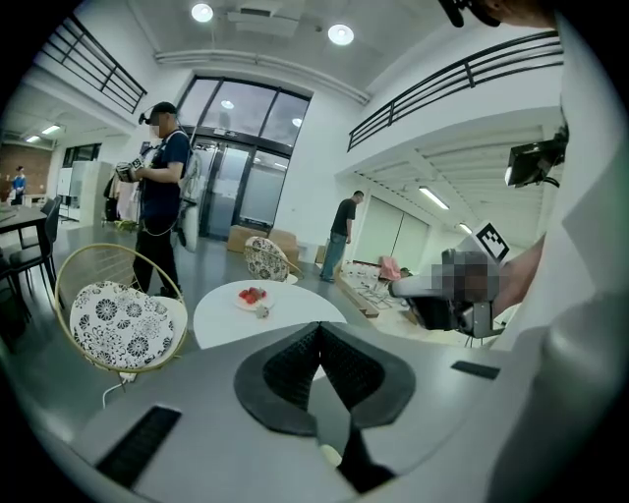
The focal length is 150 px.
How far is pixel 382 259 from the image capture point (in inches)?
184.09

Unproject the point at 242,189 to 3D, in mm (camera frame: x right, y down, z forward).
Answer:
(-1822, -1539, 3219)

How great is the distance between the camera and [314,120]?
3.02 metres

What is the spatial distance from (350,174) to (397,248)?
119.12 inches

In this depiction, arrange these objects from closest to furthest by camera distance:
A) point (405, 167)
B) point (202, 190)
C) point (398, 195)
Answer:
point (405, 167), point (202, 190), point (398, 195)

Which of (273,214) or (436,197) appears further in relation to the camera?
(273,214)

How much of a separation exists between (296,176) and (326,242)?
1.82 m

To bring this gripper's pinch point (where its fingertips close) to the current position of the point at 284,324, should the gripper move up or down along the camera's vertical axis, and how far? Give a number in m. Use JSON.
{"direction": "down", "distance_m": 0.159}

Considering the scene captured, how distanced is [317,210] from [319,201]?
228mm

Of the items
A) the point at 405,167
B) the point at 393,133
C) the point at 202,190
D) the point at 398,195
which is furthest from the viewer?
the point at 398,195

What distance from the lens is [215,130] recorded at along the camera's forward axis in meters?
2.59

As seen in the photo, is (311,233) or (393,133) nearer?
(393,133)

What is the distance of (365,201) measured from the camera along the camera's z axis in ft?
13.06

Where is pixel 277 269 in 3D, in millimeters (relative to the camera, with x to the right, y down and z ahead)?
(-267, 115, 970)

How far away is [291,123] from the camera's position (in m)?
3.07

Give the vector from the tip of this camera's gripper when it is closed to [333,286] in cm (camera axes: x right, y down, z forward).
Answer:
(29.2, 57.9, 260.1)

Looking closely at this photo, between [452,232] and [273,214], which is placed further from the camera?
[452,232]

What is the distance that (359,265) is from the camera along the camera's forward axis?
14.149 feet

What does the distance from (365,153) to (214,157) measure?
3.48 metres

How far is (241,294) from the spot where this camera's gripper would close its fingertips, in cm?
44.3

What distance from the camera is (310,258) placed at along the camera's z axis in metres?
3.78

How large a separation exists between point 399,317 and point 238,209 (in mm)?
4294

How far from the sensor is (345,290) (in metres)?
2.79

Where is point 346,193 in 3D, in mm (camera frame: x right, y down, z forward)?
(766, -1580, 3747)

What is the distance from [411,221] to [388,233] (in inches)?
46.23

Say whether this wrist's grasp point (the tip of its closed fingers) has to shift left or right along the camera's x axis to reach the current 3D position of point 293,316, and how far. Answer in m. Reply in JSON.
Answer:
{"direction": "left", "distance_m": 0.086}

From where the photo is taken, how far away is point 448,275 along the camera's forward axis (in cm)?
16.0
